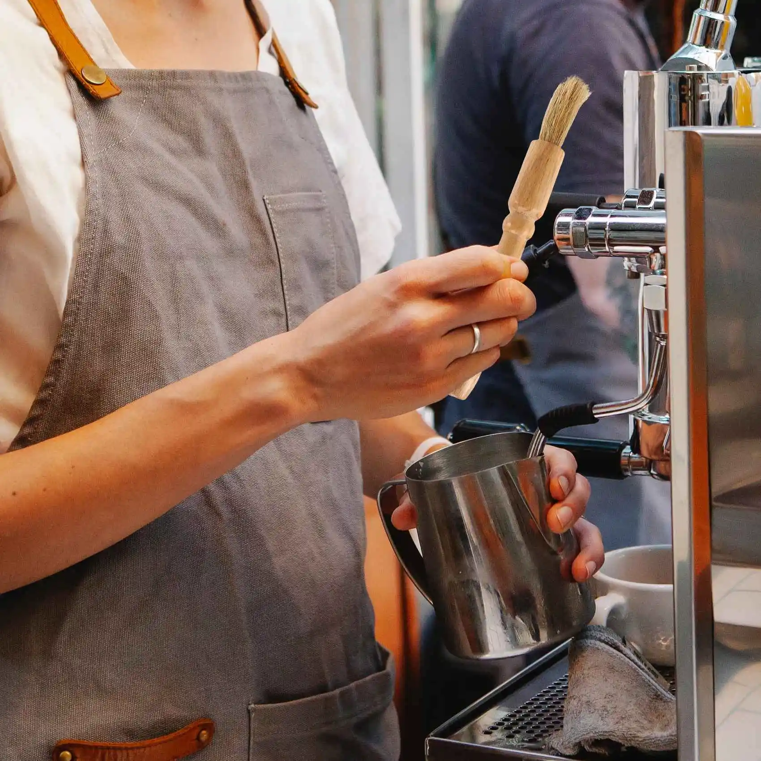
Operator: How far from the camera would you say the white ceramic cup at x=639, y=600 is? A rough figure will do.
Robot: 887 mm
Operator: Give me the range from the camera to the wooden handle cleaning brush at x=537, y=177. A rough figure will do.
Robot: 776 mm
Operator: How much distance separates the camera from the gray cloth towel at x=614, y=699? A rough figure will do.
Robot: 792 mm
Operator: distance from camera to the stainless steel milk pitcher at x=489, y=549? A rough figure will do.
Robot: 796 mm
